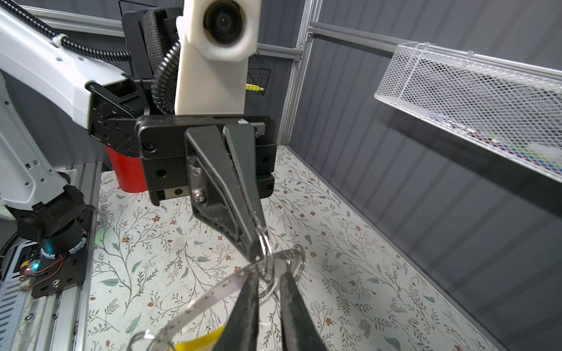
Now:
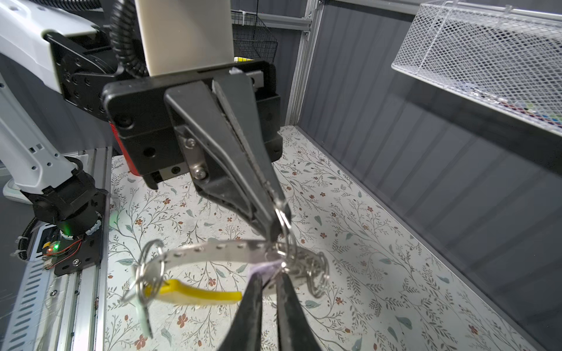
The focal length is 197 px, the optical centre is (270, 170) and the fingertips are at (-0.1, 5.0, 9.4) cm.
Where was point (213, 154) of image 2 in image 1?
[215, 183]
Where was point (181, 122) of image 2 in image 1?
[194, 154]
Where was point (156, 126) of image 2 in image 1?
[173, 154]
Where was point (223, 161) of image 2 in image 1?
[221, 189]
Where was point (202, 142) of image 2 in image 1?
[207, 172]
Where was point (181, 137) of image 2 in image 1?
[191, 165]
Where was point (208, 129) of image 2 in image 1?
[214, 163]
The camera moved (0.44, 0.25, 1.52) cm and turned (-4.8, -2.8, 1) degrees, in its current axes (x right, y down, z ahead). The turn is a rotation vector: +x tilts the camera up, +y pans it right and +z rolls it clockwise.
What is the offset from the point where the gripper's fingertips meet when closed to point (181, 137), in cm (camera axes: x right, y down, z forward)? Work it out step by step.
Same point in image 1: (191, 165)
Lens distortion: small
Corrected for the turn = (191, 165) rotated by (4.8, 2.8, -1) degrees = (201, 150)
Shift in x = 201 − 181 = 20 px
Pixels from centre = 201 − 270 = -69 px
Depth = (focal length × move right − pixels from centre × move ahead) ÷ shift = (197 × 0.44 − (-69) × 1.52) ÷ 20 = (86.68 − (-104.88)) ÷ 20 = 191.56 ÷ 20 = 9.6 cm
Right of the camera = (x − centre x) × depth ÷ focal length = (181 − 270) × 9.6 ÷ 197 = -4.3 cm
Down from the camera = (y − centre y) × depth ÷ focal length = (137 − 170) × 9.6 ÷ 197 = -1.6 cm
Offset = (right, down, depth) − fingertips = (-4.3, -1.6, 9.6) − (-0.1, 5.0, 9.4) = (-4.2, -6.6, 0.2) cm
If I closed now, would that point be between the fingertips? no
